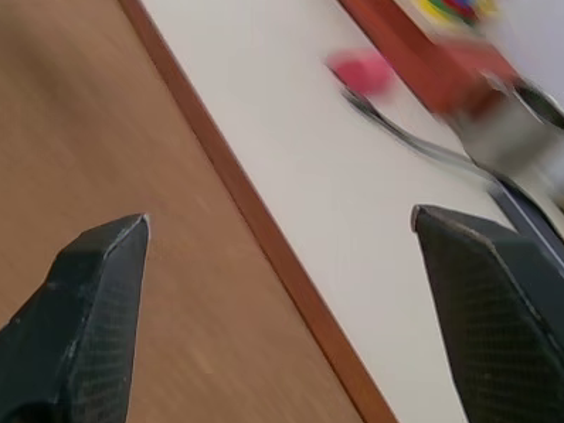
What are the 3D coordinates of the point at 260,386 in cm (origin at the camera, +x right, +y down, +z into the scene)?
(-1.0, 7.5, 24.4)

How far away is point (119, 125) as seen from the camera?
0.299 metres

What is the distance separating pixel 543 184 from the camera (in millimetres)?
598

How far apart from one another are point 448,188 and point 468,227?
0.414 meters

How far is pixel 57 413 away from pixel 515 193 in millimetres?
526

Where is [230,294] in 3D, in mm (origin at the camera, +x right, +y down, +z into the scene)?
(-25, 39, 267)

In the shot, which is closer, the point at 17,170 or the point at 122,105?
the point at 17,170

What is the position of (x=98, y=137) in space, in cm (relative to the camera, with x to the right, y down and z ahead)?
(-9.6, -3.9, 28.5)

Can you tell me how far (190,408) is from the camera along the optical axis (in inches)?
8.68

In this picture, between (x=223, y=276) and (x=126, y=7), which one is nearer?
(x=223, y=276)

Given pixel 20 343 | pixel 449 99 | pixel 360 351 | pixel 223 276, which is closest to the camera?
pixel 20 343

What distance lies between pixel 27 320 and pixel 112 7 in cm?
35.1

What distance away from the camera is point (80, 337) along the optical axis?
0.064m

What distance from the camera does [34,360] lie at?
0.062 meters

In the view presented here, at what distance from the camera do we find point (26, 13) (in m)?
0.318

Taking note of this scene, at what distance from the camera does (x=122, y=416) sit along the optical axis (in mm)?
82

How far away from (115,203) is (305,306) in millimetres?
107

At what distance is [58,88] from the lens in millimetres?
292

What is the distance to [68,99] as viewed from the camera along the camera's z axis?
29.1cm

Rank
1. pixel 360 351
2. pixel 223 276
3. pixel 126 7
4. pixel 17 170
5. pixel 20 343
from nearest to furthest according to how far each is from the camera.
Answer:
pixel 20 343
pixel 17 170
pixel 223 276
pixel 360 351
pixel 126 7

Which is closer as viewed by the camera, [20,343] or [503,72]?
[20,343]

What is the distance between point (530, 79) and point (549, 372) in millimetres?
634

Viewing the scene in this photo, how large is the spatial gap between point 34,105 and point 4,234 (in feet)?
0.274
